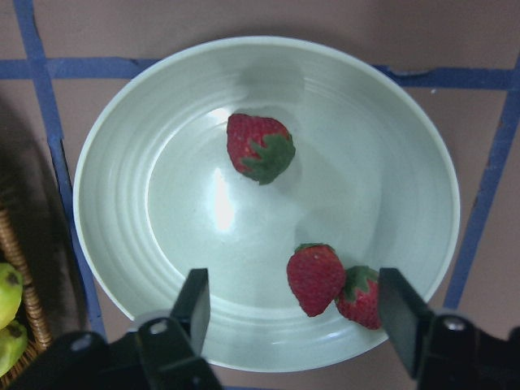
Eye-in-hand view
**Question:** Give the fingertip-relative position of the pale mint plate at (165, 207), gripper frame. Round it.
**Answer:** Left by 0.07 meters; up by 0.02 meters; forward by 0.06 meters

